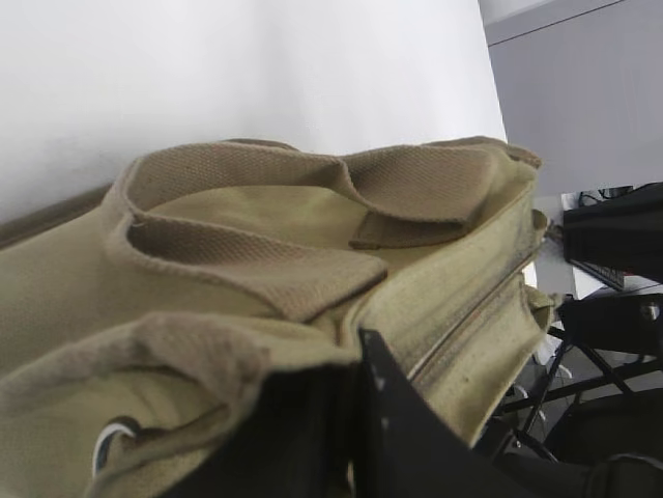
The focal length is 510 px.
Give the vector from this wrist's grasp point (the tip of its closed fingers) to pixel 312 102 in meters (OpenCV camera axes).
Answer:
(-0.017, -0.120, 0.219)

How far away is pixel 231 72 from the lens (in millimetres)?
291

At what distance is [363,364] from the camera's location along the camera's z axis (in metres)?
0.097

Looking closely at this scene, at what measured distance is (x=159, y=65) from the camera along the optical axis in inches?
10.19

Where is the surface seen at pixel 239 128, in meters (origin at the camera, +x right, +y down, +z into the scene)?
(-0.055, -0.061, 0.293)

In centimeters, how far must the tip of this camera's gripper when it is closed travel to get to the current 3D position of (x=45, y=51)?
19.7

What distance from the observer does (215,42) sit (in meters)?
0.284

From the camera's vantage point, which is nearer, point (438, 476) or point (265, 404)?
point (438, 476)

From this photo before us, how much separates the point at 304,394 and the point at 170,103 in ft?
0.708

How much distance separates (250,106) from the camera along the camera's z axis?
300 mm

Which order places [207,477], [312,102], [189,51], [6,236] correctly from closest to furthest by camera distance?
[207,477] < [6,236] < [189,51] < [312,102]

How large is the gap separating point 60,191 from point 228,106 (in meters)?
0.102

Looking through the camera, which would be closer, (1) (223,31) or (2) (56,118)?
(2) (56,118)

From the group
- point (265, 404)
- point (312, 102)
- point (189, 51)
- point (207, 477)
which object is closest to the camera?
point (207, 477)

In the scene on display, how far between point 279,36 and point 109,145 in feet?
0.437

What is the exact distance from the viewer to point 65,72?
0.228 metres

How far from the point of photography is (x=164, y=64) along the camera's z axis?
0.261m

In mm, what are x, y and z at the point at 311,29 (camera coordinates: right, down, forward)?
(-15, -136, 339)

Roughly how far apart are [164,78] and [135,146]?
0.040 m

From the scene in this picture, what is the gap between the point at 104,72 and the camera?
0.239 meters

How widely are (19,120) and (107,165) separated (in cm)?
3.9

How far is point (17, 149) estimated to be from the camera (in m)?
0.214

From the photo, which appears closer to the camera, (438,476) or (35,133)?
(438,476)

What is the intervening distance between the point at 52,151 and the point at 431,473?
0.218m

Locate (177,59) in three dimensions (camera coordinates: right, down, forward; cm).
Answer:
(-8.2, -9.1, 26.6)

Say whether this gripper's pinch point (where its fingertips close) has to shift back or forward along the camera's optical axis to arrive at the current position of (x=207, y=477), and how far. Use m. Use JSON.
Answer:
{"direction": "back", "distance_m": 0.057}
